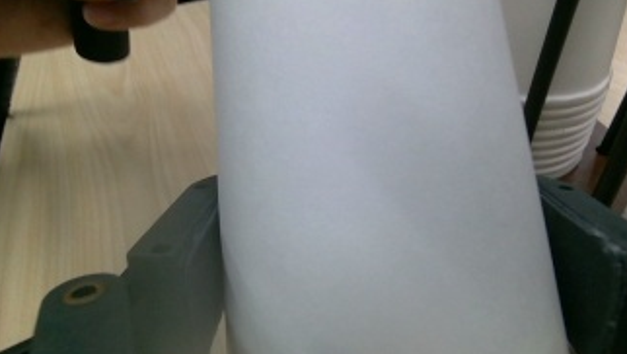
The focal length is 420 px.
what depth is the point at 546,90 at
14.3 centimeters
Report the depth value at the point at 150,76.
32.2 centimeters
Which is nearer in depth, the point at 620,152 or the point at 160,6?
The point at 620,152
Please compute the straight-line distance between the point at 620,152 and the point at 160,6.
18.2 centimeters
